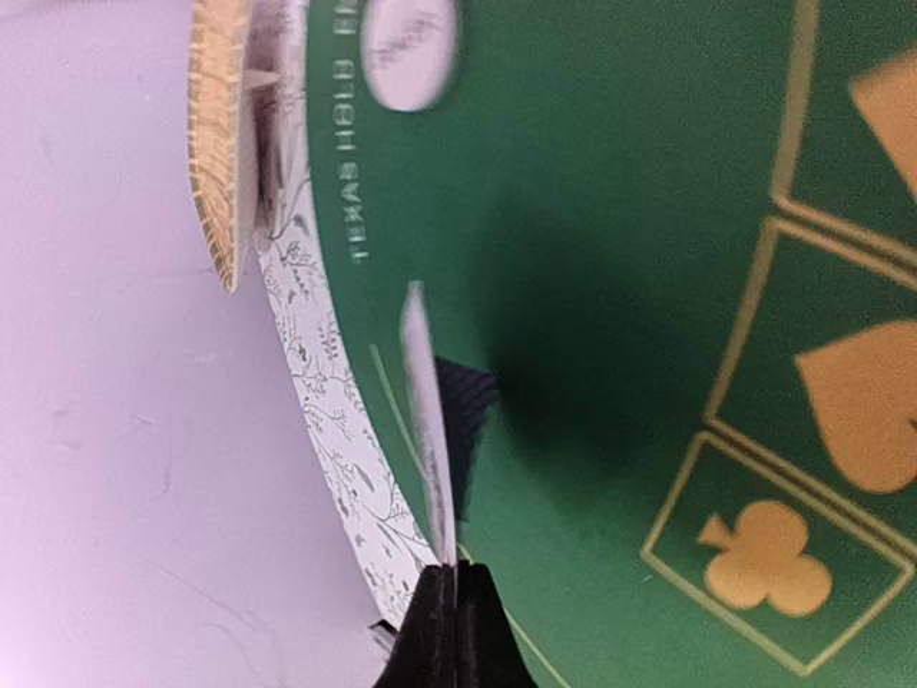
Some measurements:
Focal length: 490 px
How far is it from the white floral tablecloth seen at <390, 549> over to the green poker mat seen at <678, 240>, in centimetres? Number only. 26.5
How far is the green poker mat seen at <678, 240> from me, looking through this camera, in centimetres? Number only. 8.6
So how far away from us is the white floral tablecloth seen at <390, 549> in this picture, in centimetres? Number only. 28.7
